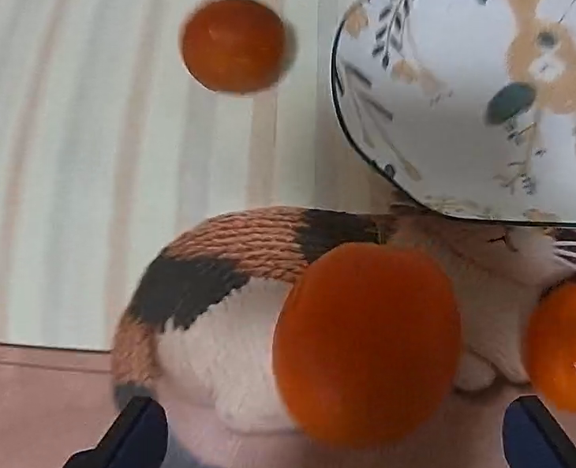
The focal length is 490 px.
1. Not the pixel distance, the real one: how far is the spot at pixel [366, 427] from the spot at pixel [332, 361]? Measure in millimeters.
28 millimetres
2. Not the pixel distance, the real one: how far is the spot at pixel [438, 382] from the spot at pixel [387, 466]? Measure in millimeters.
73 millimetres
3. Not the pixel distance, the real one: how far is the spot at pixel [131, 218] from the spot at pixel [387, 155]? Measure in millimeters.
137 millimetres
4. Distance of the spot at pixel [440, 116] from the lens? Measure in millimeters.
242 millimetres
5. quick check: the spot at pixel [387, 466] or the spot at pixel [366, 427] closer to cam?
the spot at pixel [366, 427]
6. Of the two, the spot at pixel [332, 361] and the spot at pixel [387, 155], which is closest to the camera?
the spot at pixel [332, 361]
